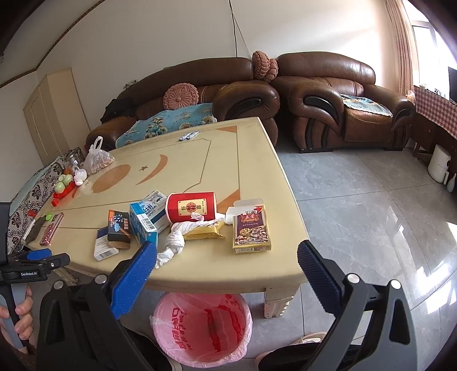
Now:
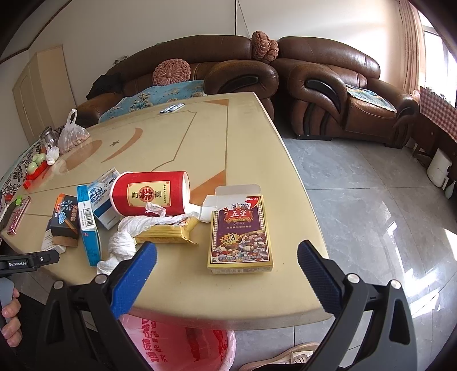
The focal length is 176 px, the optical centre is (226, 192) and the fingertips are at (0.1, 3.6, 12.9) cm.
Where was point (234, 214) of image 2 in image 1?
[247, 217]
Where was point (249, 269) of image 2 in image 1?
[257, 247]
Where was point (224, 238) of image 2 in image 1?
[241, 231]
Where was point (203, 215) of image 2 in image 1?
[227, 219]
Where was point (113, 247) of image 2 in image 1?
[170, 242]
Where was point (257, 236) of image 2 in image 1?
[261, 228]
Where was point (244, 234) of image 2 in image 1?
[253, 228]
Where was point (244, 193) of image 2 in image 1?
[253, 204]
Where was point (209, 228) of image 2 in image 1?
[231, 226]
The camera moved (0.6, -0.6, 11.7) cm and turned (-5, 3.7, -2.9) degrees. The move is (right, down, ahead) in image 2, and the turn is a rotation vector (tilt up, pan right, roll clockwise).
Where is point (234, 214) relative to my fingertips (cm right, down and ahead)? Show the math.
Same point in image 1: (247, 217)
Lens distortion: small
With the camera's turn undone = (247, 217) rotated by (5, -3.7, 2.9) degrees = (235, 202)
Parallax in y = 202 - 214 = -12 px
Pixels from centre = 202 - 192 = 10 px
Depth = (focal length · move down - pixels from centre · move ahead) / parallax = (176 · (-0.6) - 10 · 11.7) / (-12) = (-105.6 - 117) / (-12) = -222.6 / (-12) = 18.6 cm
Right of the camera = (x - centre x) · depth / focal length = (234 - 226) · 18.6 / 176 = 0.8 cm
Down from the camera = (y - centre y) · depth / focal length = (214 - 192) · 18.6 / 176 = 2.3 cm
From the fingertips = (right, down, depth) - fingertips = (0.8, 2.3, 18.6) - (0.1, 3.6, 12.9) = (0.7, -1.3, 5.7) cm
Between the fingers? no
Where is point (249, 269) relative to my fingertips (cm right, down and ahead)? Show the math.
Same point in image 1: (257, 247)
Lens distortion: small
With the camera's turn undone = (257, 247) rotated by (5, -3.7, 2.9) degrees = (242, 231)
Parallax in y = 231 - 269 = -38 px
Pixels from centre = 231 - 192 = 39 px
Depth = (focal length · move down - pixels from centre · move ahead) / parallax = (176 · (-0.6) - 39 · 11.7) / (-38) = (-105.6 - 456.3) / (-38) = -561.9 / (-38) = 14.8 cm
Right of the camera ≈ 2.1 cm
Down from the camera ≈ 6.9 cm
From the fingertips = (right, down, depth) - fingertips = (2.1, 6.9, 14.8) - (0.1, 3.6, 12.9) = (2.0, 3.3, 1.9) cm
Between the fingers? no
